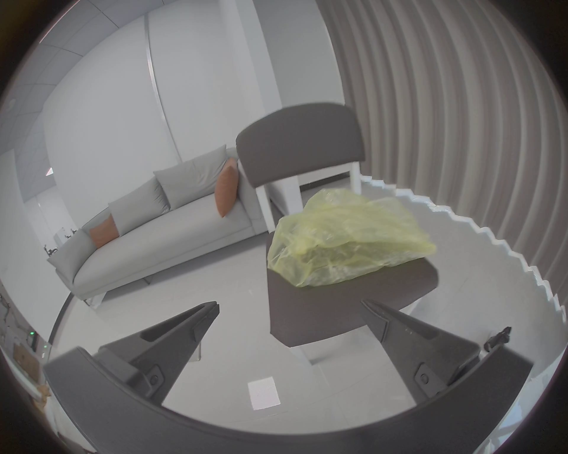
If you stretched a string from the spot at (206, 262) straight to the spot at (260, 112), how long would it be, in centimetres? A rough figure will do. 126 cm
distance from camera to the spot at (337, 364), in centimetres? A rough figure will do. It's 47 cm away.
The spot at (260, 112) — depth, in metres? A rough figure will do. The spot at (260, 112) sits about 0.89 m away.
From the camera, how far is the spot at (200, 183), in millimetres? Looks like 1247 mm.
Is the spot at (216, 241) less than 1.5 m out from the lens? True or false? True
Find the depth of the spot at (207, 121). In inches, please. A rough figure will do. 50 in, roughly.
